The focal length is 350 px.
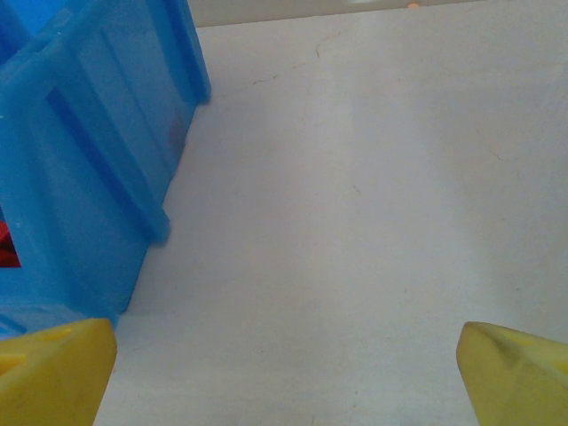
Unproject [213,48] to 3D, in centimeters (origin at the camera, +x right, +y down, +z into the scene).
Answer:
(-6.8, -16.3, 34.3)

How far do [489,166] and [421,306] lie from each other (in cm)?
10.4

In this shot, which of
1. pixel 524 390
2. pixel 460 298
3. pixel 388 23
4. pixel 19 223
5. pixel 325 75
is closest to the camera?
pixel 524 390

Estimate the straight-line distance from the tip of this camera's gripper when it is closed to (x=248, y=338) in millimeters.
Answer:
71

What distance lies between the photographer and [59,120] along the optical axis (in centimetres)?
12.2

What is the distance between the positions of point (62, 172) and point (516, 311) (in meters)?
0.193

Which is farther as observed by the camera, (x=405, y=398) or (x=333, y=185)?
(x=333, y=185)

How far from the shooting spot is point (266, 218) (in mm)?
202

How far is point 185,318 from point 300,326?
0.056m

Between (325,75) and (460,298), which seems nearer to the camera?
(460,298)

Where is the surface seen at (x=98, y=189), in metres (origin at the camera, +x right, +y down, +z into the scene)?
(-0.077, -0.010, 0.146)

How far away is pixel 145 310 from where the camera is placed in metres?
0.174

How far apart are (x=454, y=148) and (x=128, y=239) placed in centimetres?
19.8

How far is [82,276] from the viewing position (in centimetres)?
13.3

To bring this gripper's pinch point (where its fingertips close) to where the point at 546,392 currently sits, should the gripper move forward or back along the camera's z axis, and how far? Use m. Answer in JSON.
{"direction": "back", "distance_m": 0.029}

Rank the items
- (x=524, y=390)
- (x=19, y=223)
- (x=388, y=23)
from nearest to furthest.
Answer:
(x=524, y=390), (x=19, y=223), (x=388, y=23)

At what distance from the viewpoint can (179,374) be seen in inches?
6.01

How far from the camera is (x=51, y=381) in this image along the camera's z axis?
0.231ft

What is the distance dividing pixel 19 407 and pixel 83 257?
79 mm

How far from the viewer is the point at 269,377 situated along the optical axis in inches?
5.82

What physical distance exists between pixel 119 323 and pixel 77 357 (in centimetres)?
10.1

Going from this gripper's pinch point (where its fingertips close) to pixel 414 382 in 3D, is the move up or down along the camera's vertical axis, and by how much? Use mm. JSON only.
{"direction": "down", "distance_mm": 35}

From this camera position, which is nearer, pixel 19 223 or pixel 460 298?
pixel 19 223

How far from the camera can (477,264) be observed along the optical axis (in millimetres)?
168

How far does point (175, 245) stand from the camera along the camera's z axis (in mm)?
197

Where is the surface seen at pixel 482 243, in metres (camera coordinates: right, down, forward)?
(0.101, 0.015, 0.175)

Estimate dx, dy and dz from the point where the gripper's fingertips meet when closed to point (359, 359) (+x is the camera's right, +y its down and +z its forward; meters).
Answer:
(0.032, 0.029, 0.054)
